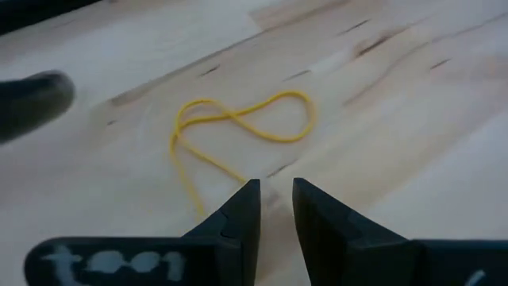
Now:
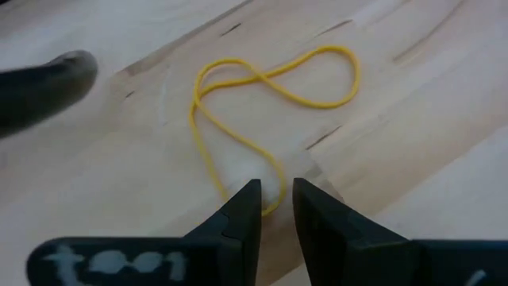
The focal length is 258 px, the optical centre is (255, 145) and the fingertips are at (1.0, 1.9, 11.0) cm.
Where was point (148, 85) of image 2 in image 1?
[131, 115]
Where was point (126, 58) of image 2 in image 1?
[112, 90]
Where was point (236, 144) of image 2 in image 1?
[211, 170]
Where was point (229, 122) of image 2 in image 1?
[204, 152]
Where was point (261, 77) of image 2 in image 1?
[232, 115]
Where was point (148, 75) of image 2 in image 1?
[131, 106]
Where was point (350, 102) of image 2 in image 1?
[306, 137]
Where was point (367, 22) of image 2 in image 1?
[322, 73]
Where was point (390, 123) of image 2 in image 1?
[341, 154]
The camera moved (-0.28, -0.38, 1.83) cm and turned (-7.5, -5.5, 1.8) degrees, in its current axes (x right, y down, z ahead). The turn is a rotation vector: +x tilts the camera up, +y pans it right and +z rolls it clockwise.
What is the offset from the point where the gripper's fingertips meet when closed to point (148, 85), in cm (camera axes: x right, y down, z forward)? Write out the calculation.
Match in image 1: (131, 115)
Lens distortion: small
Corrected for the turn = (131, 115) rotated by (7.5, 5.5, -1.8) degrees = (156, 85)
Shift in x = 156 − 148 = 8 px, too small to triangulate
Depth by eye ≈ 13.5 cm
Right of the camera = (x − centre x) × depth ÷ focal length = (148 − 255) × 13.5 ÷ 258 = -5.6 cm
Down from the camera = (y − centre y) × depth ÷ focal length = (85 − 145) × 13.5 ÷ 258 = -3.1 cm
From the fingertips = (right, down, depth) − fingertips = (-5.6, -3.1, 13.5) − (1.0, 1.9, 11.0) = (-6.6, -5.0, 2.5) cm
Between the fingers? no
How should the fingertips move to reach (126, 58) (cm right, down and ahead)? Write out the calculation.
Match in image 1: (112, 90)
Lens distortion: small
Corrected for the turn = (112, 90) rotated by (7.5, 5.5, -1.8) degrees = (136, 61)
Shift in x = 136 − 126 = 10 px
Pixels from centre = 136 − 255 = -119 px
Depth = (focal length × move right − pixels from centre × move ahead) ÷ shift = (258 × (-0.28) − (-119) × 1.83) ÷ 10 = (-72.24 − (-217.77)) ÷ 10 = 145.53 ÷ 10 = 14.6 cm
Right of the camera = (x − centre x) × depth ÷ focal length = (126 − 255) × 14.6 ÷ 258 = -7.3 cm
Down from the camera = (y − centre y) × depth ÷ focal length = (58 − 145) × 14.6 ÷ 258 = -4.9 cm
From the fingertips = (right, down, depth) − fingertips = (-7.3, -4.9, 14.6) − (1.0, 1.9, 11.0) = (-8.3, -6.8, 3.6) cm
Between the fingers? no
